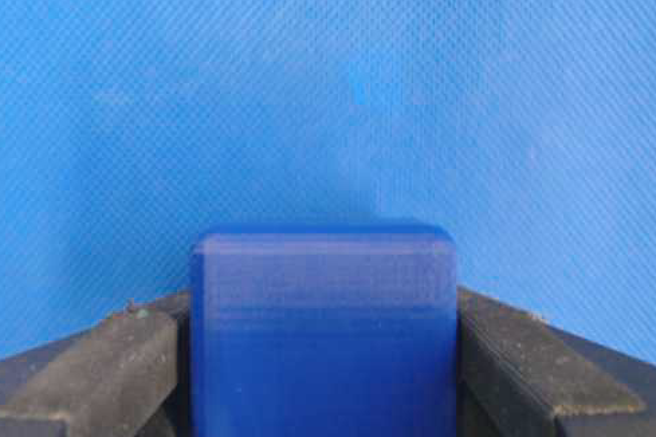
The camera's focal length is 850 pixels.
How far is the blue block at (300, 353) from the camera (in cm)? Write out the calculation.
Real size ≈ 4.1 cm
Edge pixels: (191, 353), (455, 353)
Size in pixels = 455 - 191 = 264 px
Depth = focal length * real size / size in pixels = 850 * 4.1 / 264 = 13.2 cm
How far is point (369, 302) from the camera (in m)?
0.131
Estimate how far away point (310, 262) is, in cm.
13.0
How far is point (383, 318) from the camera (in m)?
0.131
